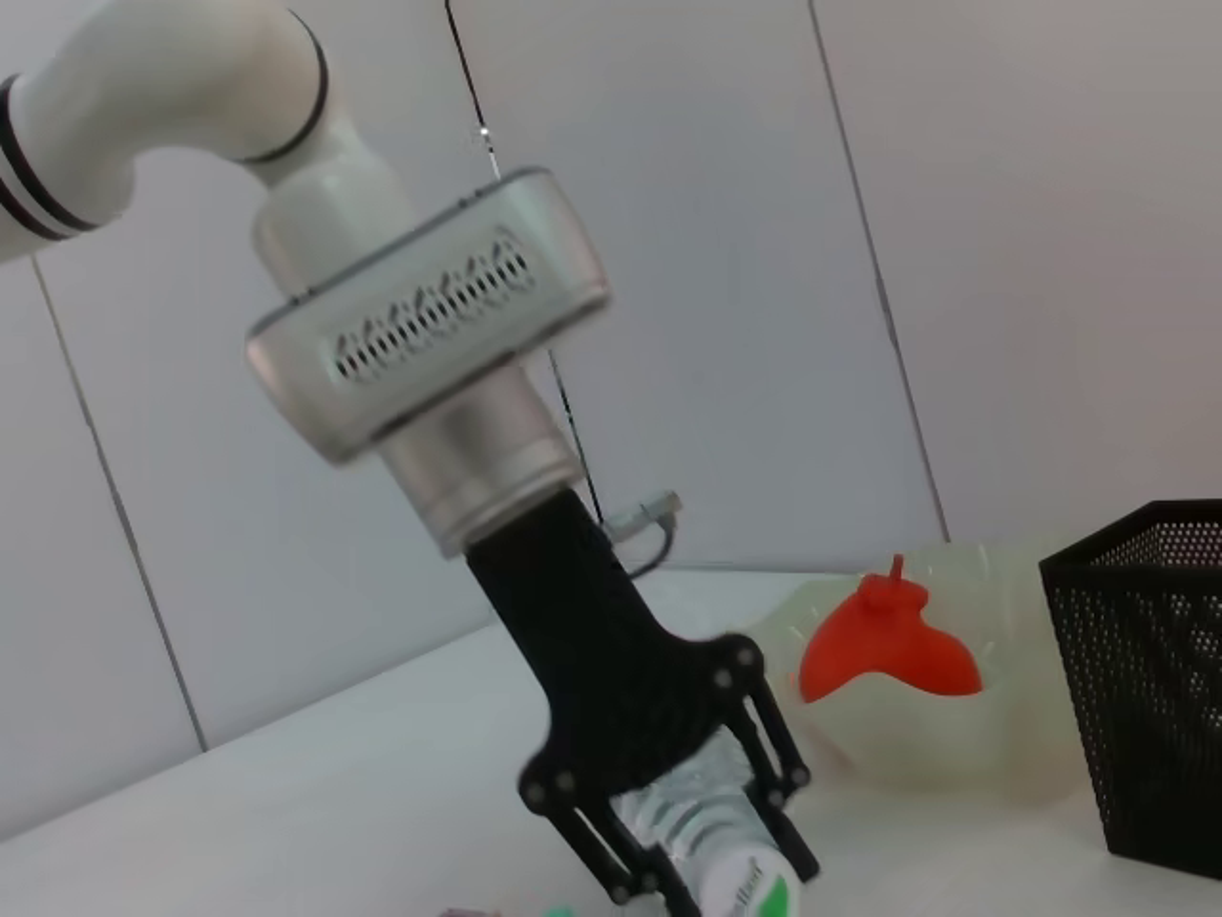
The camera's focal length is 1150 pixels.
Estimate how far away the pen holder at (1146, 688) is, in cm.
40.5
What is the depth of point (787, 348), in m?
0.86
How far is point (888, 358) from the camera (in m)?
0.79
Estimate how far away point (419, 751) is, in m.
0.75
